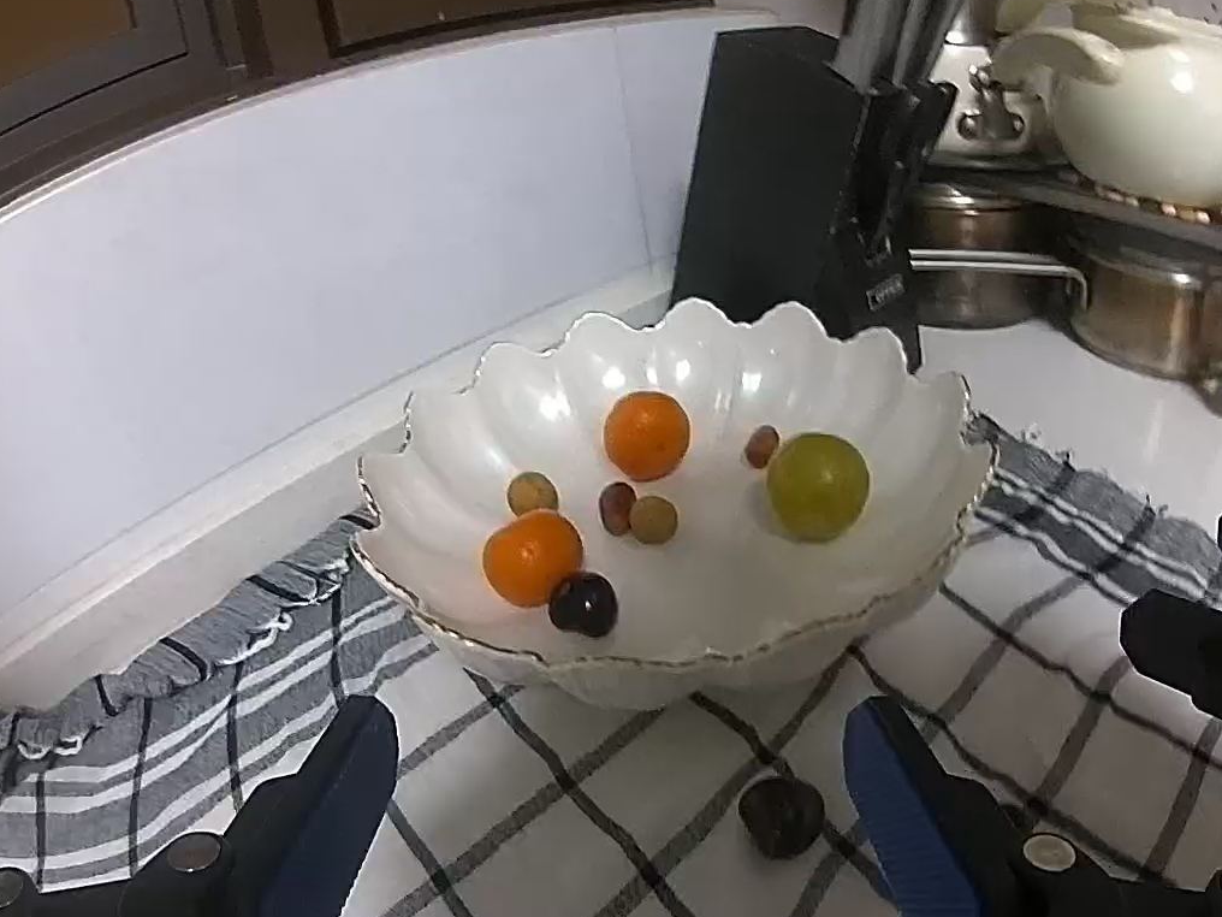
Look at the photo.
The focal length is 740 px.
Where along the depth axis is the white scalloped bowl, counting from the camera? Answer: ~41.5 cm.
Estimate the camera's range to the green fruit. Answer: ~31.9 cm.
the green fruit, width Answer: ~4.8 cm.
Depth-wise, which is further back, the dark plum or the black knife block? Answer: The black knife block.
